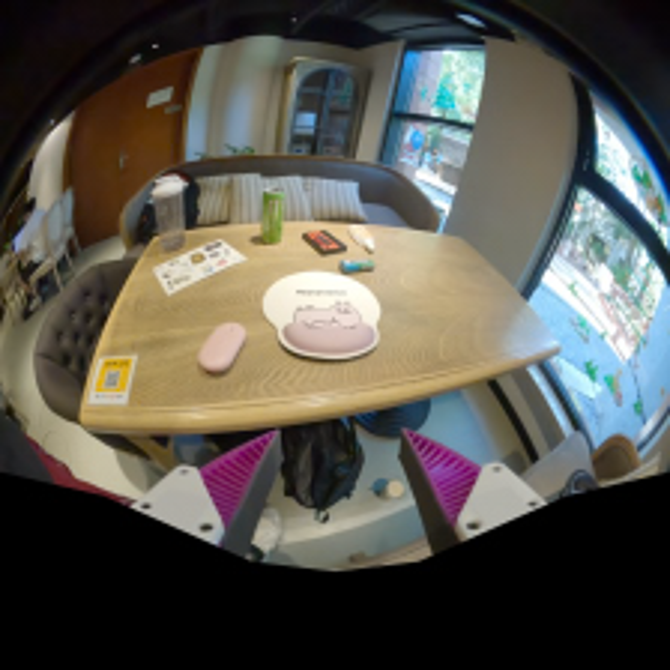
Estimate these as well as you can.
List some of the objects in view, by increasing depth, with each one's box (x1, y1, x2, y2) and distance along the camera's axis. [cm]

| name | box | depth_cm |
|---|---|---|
| pink computer mouse | [197, 323, 245, 374] | 37.4 |
| clear plastic cup | [153, 176, 185, 251] | 47.6 |
| mouse pad | [263, 272, 380, 359] | 48.5 |
| sticker sheet | [153, 239, 245, 296] | 52.4 |
| green can | [260, 188, 284, 245] | 56.9 |
| black backpack | [281, 419, 365, 523] | 77.9 |
| black backpack | [138, 170, 200, 245] | 118.2 |
| striped pillow | [194, 176, 230, 224] | 122.9 |
| striped pillow | [230, 173, 263, 224] | 124.2 |
| striped pillow | [263, 176, 314, 221] | 131.1 |
| striped pillow | [302, 176, 368, 221] | 137.4 |

